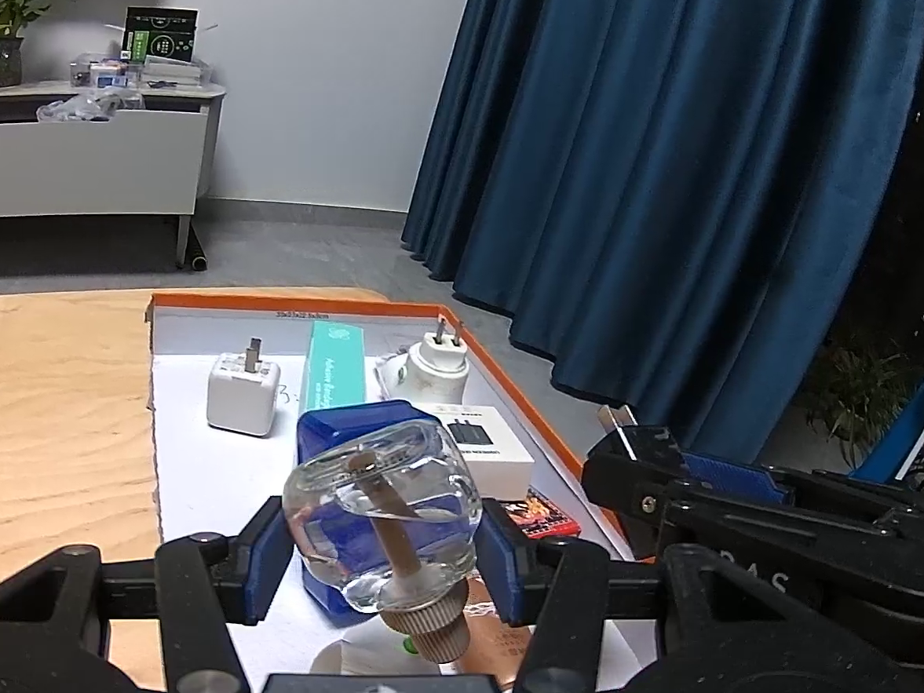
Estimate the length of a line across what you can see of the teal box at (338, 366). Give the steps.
Physical size ≈ 3.3 cm
Opposite edges: (304, 366), (364, 366)
Size in the image = 364 - 304 = 60 px
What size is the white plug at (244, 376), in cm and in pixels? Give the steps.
Physical size ≈ 5.2 cm
Opposite edges: (236, 431), (249, 344)
Size in the image = sqrt((249 - 236)^2 + (431 - 344)^2) = 88 px
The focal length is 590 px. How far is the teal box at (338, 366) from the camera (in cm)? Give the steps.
Depth = focal length * physical size / size in the image = 590 * 3.3 / 60 = 32.5 cm
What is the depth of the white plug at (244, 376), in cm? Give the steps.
Depth = focal length * physical size / size in the image = 590 * 5.2 / 88 = 34.9 cm
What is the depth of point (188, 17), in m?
1.218
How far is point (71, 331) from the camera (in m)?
0.392
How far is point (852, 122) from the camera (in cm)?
61.8
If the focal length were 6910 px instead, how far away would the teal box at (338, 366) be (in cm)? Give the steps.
Depth = focal length * physical size / size in the image = 6910 * 3.3 / 60 = 380.1 cm
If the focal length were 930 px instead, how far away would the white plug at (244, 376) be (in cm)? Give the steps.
Depth = focal length * physical size / size in the image = 930 * 5.2 / 88 = 55.0 cm
